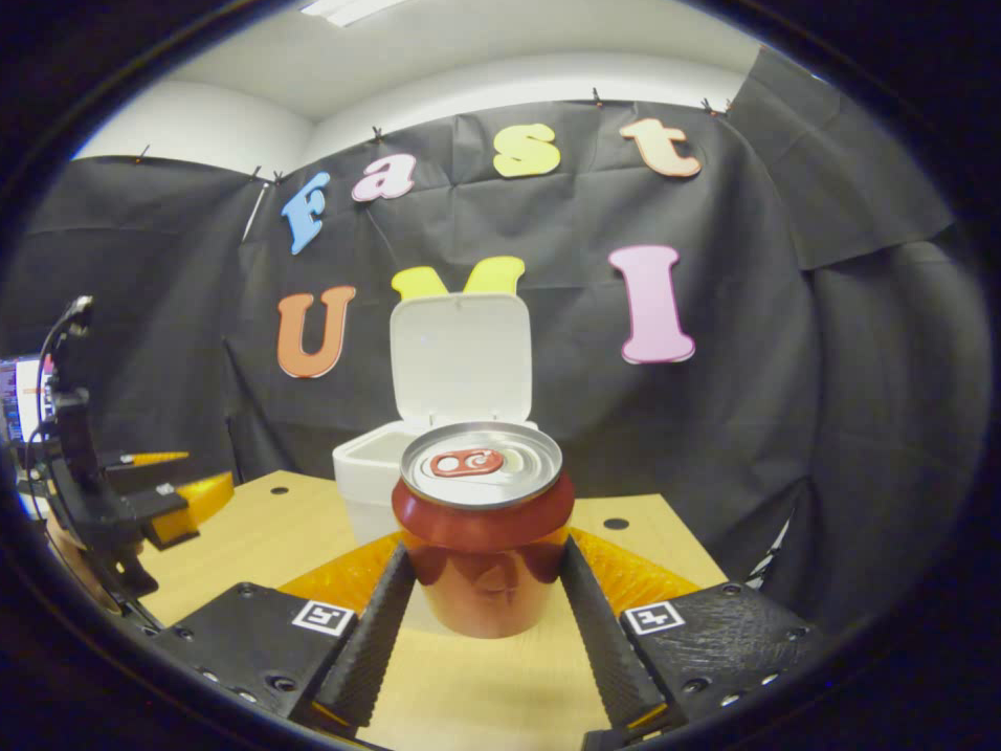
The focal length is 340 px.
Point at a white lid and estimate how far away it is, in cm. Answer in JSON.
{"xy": [462, 330], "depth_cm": 44.7}
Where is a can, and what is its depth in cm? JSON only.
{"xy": [481, 498], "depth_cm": 9.3}
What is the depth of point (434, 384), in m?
0.474
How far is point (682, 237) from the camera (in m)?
0.629
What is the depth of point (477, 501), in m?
0.091
